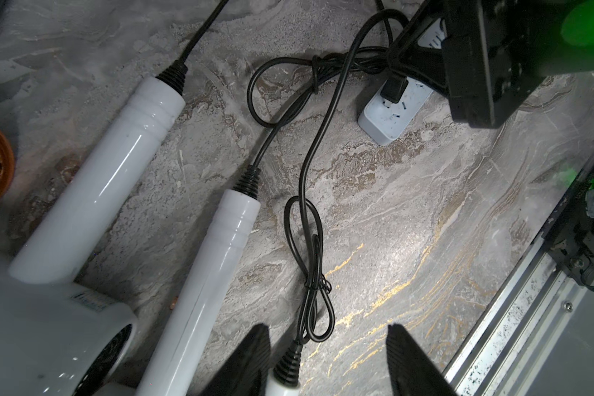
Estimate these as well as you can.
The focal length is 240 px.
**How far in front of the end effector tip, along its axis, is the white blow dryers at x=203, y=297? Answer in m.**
0.074 metres.

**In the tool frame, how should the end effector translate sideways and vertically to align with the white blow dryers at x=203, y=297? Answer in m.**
0.098 metres left; 0.058 metres down.

